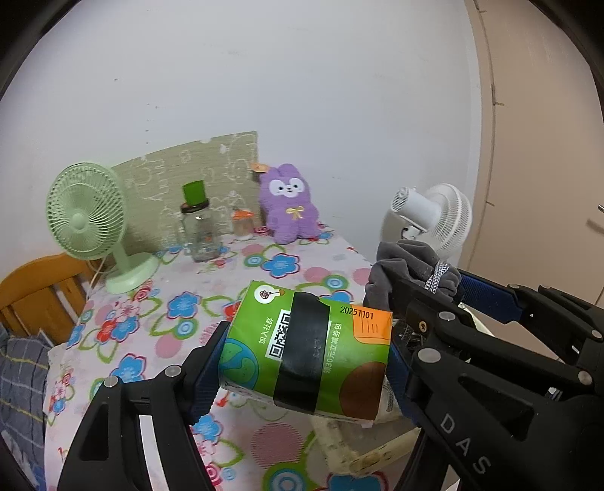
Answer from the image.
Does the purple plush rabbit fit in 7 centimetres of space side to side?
no

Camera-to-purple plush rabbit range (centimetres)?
56.6 centimetres

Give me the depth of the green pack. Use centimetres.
9.1 centimetres

